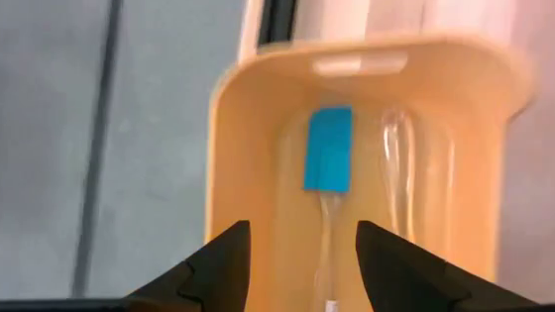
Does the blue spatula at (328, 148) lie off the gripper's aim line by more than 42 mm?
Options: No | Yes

No

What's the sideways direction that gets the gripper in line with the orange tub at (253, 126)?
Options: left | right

left

